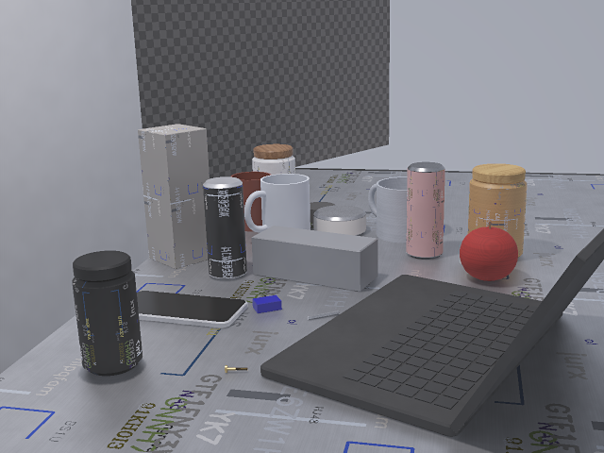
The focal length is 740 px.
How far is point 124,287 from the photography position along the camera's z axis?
0.732m

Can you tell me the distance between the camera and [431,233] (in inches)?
41.55

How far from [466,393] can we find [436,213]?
1.350 feet

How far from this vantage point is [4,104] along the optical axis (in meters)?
1.236

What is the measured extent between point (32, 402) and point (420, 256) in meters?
0.573

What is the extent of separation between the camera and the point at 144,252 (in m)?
1.799

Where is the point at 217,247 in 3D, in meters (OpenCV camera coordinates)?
(-0.113, 0.028, 0.994)

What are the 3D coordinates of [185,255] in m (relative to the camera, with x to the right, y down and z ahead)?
(-0.167, 0.041, 1.065)

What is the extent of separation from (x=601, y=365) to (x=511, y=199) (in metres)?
0.326

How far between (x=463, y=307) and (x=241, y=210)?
32.0cm

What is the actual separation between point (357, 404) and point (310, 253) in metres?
0.325

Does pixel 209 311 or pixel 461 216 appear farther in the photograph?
pixel 461 216

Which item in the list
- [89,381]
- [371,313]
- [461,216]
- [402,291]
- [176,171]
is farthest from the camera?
[461,216]

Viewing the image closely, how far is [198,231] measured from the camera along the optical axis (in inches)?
42.22

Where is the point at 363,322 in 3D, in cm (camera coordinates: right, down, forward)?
(7.0, 10.8, 83.4)

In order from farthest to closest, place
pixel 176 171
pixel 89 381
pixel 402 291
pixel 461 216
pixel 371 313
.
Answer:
pixel 461 216, pixel 176 171, pixel 402 291, pixel 371 313, pixel 89 381

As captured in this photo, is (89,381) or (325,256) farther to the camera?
(325,256)

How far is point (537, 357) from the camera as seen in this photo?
2.517ft

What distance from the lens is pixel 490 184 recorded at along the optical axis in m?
1.022

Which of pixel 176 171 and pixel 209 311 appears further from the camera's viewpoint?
pixel 176 171

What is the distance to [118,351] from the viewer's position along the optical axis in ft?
2.437

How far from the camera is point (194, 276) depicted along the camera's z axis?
3.378 ft

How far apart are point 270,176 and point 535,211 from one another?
47.5 centimetres
